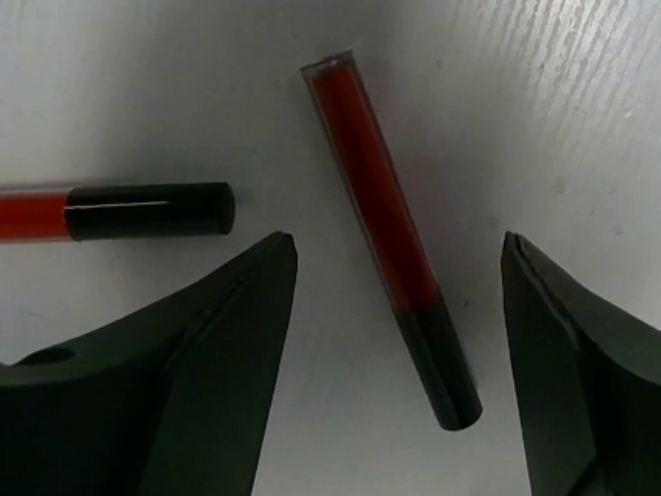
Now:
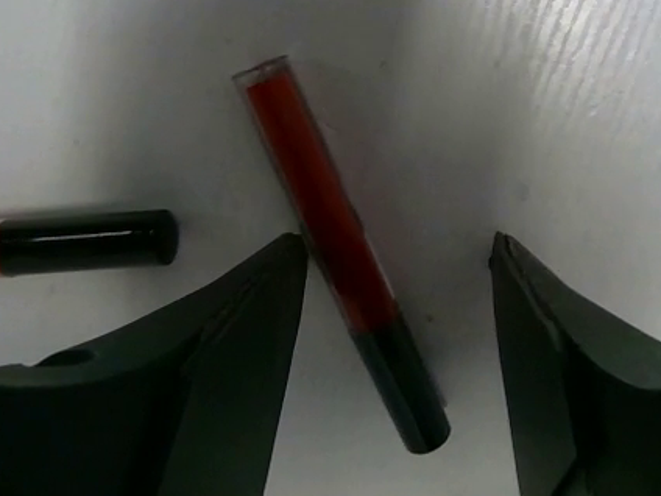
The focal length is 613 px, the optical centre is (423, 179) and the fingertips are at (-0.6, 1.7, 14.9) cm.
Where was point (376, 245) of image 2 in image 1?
[420, 229]
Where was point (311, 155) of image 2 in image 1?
[367, 142]
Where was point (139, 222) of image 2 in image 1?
[202, 192]
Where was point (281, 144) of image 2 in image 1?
[341, 130]
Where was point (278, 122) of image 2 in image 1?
[340, 110]
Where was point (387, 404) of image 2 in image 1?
[424, 382]
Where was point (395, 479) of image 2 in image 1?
[428, 453]
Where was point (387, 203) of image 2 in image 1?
[432, 191]
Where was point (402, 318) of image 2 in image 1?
[443, 301]
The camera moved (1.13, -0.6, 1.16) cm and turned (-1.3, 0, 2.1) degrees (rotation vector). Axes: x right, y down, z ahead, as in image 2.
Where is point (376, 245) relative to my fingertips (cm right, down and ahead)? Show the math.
Match in image 1: (420, 229)
Lens distortion: small
Corrected for the turn = (420, 229) rotated by (1.3, 0, -2.1) degrees = (422, 215)
Shift in x = 422 - 376 = 46 px
Pixels from centre = 422 - 423 = -1 px
Depth = (focal length * move right - pixels from centre * move ahead) / shift = (613 * 1.13 - (-1) * 1.16) / 46 = (692.69 - (-1.16)) / 46 = 693.85 / 46 = 15.1 cm
Right of the camera = (x - centre x) * depth / focal length = (376 - 423) * 15.1 / 613 = -1.2 cm
Down from the camera = (y - centre y) * depth / focal length = (245 - 179) * 15.1 / 613 = 1.6 cm
From the fingertips = (right, down, depth) - fingertips = (-1.2, 1.6, 15.1) - (-0.6, 1.7, 14.9) = (-0.6, -0.1, 0.2) cm
Would closing now pinch that exact spot? yes
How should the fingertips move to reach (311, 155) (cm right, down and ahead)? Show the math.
Match in image 1: (367, 142)
Lens distortion: small
Corrected for the turn = (367, 142) rotated by (1.3, 0, -2.1) degrees = (365, 130)
Shift in x = 365 - 311 = 54 px
Pixels from centre = 365 - 423 = -58 px
Depth = (focal length * move right - pixels from centre * move ahead) / shift = (613 * 1.13 - (-58) * 1.16) / 54 = (692.69 - (-67.28)) / 54 = 759.97 / 54 = 14.1 cm
Right of the camera = (x - centre x) * depth / focal length = (311 - 423) * 14.1 / 613 = -2.6 cm
Down from the camera = (y - centre y) * depth / focal length = (155 - 179) * 14.1 / 613 = -0.6 cm
From the fingertips = (right, down, depth) - fingertips = (-2.6, -0.6, 14.1) - (-0.6, 1.7, 14.9) = (-2.0, -2.3, -0.8) cm
Would closing now pinch that exact spot? no
